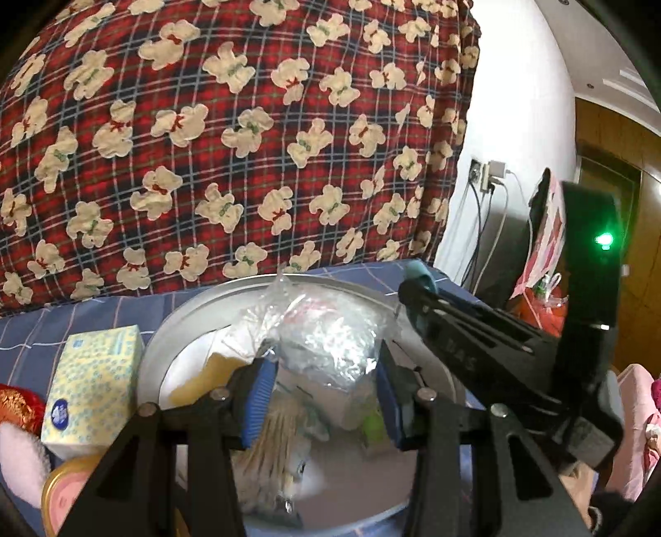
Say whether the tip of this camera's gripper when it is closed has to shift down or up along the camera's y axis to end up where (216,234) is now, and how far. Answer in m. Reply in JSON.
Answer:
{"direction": "up", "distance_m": 0.107}

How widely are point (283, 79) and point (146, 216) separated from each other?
270mm

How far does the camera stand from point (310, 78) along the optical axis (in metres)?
0.287

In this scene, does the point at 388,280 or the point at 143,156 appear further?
the point at 388,280

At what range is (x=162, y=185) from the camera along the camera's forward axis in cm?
26.6

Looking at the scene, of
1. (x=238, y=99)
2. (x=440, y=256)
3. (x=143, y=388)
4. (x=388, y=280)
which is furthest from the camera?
(x=440, y=256)

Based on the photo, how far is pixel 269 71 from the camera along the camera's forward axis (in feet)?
0.831

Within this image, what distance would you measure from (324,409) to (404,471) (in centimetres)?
8.6

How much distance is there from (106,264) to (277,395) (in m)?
0.310

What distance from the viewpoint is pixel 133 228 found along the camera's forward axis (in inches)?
10.59

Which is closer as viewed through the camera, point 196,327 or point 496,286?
point 196,327

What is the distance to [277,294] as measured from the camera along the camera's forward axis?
124mm

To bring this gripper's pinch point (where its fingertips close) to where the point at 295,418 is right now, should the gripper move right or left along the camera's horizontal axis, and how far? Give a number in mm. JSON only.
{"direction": "left", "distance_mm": 20}

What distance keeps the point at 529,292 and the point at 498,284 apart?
0.486 ft

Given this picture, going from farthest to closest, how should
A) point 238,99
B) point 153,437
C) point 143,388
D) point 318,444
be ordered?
1. point 238,99
2. point 318,444
3. point 143,388
4. point 153,437

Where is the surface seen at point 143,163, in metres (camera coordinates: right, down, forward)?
(-0.227, -0.151, 0.234)

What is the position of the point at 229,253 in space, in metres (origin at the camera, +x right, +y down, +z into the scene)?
(-0.149, -0.046, 0.381)

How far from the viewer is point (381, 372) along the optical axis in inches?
3.81

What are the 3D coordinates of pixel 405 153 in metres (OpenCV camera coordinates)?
(0.168, -0.264, 0.448)

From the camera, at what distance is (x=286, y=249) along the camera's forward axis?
43.0cm

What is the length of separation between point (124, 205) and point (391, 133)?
0.444 m

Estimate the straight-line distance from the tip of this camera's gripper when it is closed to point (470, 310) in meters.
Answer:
0.105

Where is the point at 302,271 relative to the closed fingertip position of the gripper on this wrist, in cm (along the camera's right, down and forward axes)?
(-3.9, -5.6, 34.0)

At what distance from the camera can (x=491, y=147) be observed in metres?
0.590

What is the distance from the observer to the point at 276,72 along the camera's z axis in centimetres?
25.9

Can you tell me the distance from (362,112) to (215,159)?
0.833 feet

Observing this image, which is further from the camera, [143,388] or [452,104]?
[452,104]
